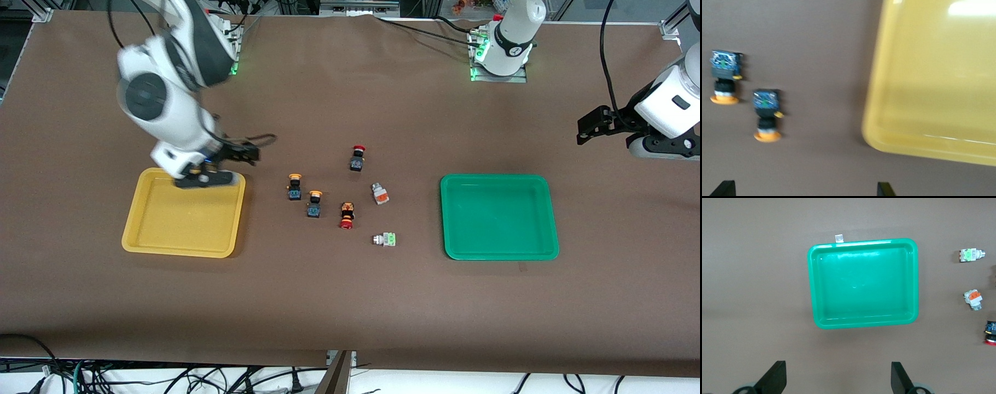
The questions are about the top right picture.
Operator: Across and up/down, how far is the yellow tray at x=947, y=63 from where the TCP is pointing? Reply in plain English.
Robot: Pointing the fingers straight at the yellow tray at x=947, y=63 calls for a shift of 19.4 centimeters to the right and 9.3 centimeters up.
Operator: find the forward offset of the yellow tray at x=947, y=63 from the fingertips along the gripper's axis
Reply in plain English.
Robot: For the fingertips to be even with the yellow tray at x=947, y=63, the arm must advance 20.0 centimeters.
